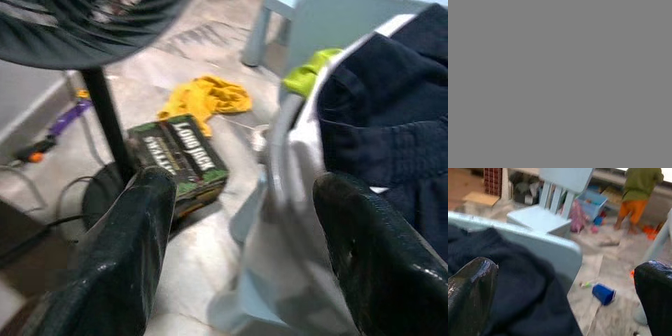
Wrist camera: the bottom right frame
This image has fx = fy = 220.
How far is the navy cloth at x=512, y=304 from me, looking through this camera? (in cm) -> 26.2 cm.
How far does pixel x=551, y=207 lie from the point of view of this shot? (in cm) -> 131.9 cm.
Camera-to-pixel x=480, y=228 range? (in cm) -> 43.9 cm.
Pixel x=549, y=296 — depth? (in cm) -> 30.0 cm.
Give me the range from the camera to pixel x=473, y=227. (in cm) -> 43.8 cm.
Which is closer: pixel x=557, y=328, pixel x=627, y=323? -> Pixel x=557, y=328.
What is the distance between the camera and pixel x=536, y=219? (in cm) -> 121.6 cm.
